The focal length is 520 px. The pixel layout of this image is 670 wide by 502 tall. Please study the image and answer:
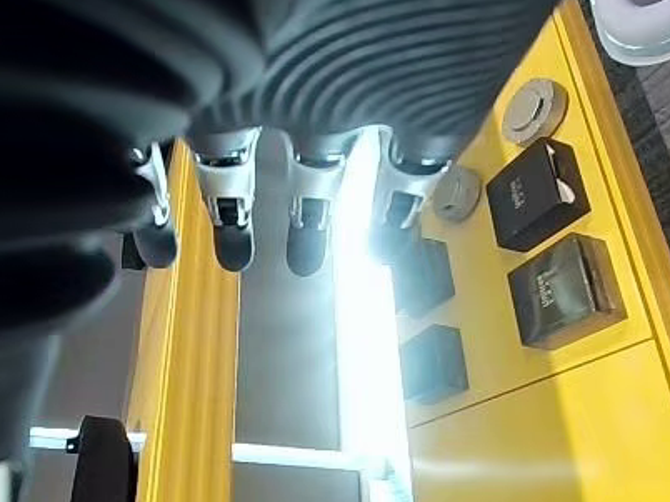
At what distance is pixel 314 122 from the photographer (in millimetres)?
100

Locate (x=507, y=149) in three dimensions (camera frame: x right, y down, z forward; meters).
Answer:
(0.225, -0.131, 0.798)

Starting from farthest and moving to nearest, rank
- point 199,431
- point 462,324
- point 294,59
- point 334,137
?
point 462,324 > point 199,431 > point 334,137 > point 294,59

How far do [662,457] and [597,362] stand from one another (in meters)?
0.11

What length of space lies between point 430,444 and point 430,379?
0.10 m

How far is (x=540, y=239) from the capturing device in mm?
688

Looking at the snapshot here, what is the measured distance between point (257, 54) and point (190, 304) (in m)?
0.30

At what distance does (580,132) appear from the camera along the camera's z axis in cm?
70.1

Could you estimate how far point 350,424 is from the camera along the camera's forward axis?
1069 mm

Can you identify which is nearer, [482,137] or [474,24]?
[474,24]

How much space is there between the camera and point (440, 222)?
0.89m

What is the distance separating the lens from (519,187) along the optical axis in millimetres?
716

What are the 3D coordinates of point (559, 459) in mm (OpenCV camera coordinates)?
(248, 235, 617)

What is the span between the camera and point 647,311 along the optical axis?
58.6 cm

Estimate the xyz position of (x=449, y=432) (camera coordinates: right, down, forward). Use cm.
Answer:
(16.4, 26.4, 77.3)

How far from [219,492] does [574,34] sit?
72.0 centimetres

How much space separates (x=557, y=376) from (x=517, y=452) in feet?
0.35

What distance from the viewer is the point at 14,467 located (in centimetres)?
7.1

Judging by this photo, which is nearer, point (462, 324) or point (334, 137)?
point (334, 137)

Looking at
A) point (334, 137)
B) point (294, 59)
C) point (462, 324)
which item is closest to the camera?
point (294, 59)

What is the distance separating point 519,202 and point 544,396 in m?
0.23

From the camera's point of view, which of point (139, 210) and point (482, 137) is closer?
point (139, 210)

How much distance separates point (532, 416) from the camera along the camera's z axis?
663 millimetres
